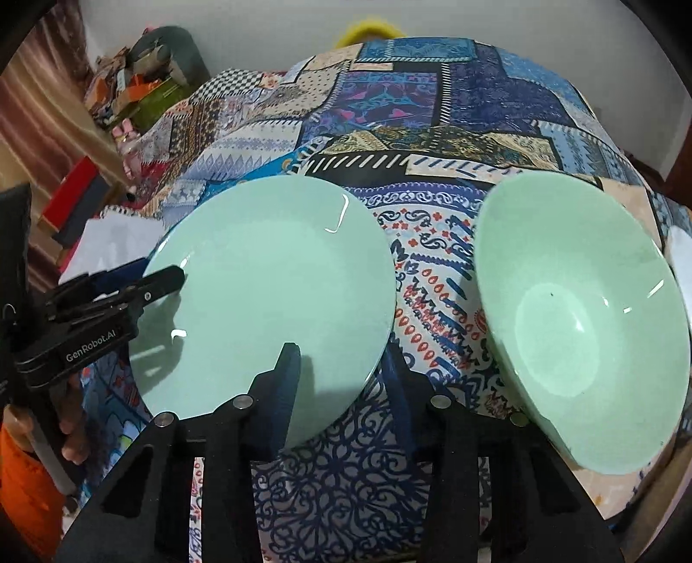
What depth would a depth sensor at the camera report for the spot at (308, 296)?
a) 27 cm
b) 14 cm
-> b)
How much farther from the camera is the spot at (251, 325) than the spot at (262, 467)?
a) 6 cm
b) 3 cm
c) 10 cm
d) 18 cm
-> b)
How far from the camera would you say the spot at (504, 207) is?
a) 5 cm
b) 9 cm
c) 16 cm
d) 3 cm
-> b)
